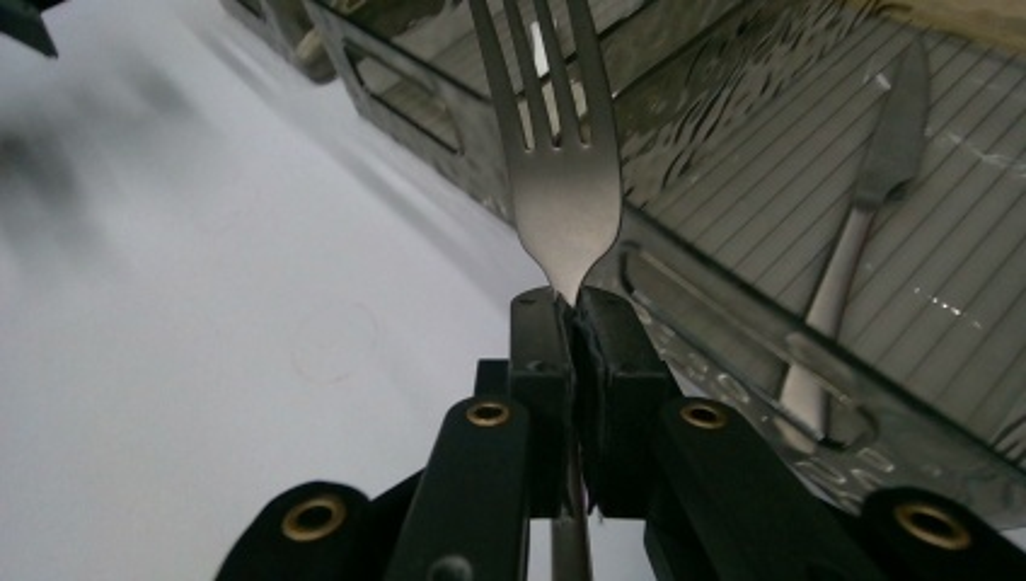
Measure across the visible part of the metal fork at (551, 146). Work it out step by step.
Actual size ≈ 2.5 cm
Edge pixels: (506, 156), (615, 133)
Size in pixels = √((615 − 506)² + (156 − 133)²) = 111 px
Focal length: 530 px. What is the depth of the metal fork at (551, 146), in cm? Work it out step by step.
Distance from the camera = focal length × actual size ÷ size in pixels = 530 × 2.5 ÷ 111 = 11.9 cm
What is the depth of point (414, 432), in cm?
20.4
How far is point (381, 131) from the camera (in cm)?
30.1
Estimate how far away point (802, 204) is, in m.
0.231
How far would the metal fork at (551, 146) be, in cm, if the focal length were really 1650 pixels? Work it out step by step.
Distance from the camera = focal length × actual size ÷ size in pixels = 1650 × 2.5 ÷ 111 = 37.2 cm
